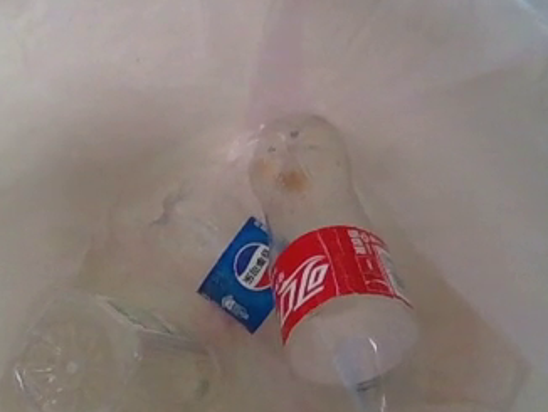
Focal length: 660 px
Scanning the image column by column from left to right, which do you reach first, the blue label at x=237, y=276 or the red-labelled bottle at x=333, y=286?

the blue label

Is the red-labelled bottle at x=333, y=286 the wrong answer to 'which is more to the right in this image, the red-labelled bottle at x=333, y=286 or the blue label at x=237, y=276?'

no

